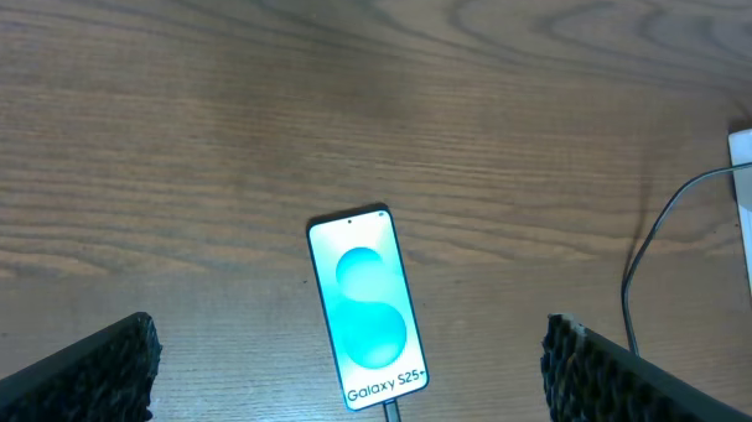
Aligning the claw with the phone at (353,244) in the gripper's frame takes 4 mm left and 111 mm down.
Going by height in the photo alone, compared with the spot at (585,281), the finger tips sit lower.
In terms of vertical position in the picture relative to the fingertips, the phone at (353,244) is further up.
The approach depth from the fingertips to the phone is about 218 mm.
